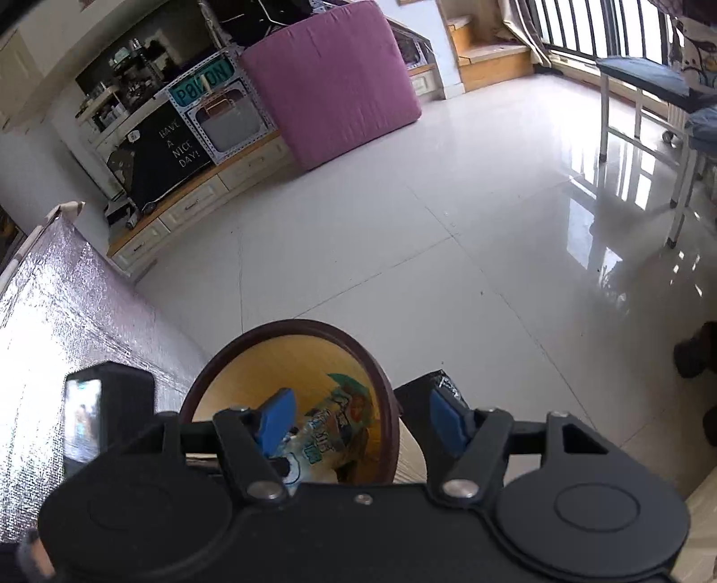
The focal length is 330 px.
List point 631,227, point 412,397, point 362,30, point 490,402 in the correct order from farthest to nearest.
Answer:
1. point 362,30
2. point 631,227
3. point 490,402
4. point 412,397

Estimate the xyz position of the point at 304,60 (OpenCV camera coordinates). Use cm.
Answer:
(-29.3, -118.0, 122.4)

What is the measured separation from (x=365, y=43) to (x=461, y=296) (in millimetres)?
1320

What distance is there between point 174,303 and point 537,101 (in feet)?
7.24

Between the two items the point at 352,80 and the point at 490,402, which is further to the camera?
the point at 352,80

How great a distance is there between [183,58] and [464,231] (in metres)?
1.94

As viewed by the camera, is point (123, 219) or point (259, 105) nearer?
point (259, 105)

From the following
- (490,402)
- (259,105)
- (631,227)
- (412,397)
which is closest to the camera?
(412,397)

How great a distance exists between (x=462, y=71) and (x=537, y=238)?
140.4 cm

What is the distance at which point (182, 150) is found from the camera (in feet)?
5.15

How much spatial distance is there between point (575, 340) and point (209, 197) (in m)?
1.96

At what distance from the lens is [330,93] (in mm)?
1372

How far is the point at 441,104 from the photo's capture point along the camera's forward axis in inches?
66.46

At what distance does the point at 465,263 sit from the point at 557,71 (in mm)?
1881

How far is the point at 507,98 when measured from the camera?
1517 mm

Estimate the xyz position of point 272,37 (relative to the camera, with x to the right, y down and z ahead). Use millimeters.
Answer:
(-438, -1275, 1116)

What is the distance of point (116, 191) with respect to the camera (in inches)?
72.07

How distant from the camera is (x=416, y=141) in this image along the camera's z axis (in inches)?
58.54

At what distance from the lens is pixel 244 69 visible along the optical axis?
1205 mm

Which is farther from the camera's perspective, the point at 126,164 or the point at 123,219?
the point at 123,219

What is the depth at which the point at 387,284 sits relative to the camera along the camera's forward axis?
3.360 ft

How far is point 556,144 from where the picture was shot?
3.756 feet

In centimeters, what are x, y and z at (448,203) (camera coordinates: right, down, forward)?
(29.6, -39.0, 114.2)
